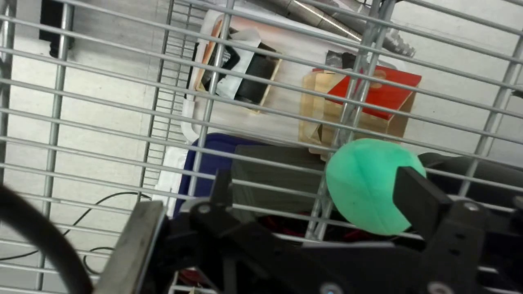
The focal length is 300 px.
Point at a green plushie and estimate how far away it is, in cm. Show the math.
Position in the image: (364, 164)
Opposite edges: (358, 227), (386, 141)
Size in the image = √((386 − 358)² + (227 − 141)²) = 90 px
Real size ≈ 6.0 cm
Distance from the camera = focal length × real size ÷ size in the image = 300 × 6.0 ÷ 90 = 20.0 cm
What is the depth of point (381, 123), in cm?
37.6
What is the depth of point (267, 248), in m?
0.088
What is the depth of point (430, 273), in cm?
7.5
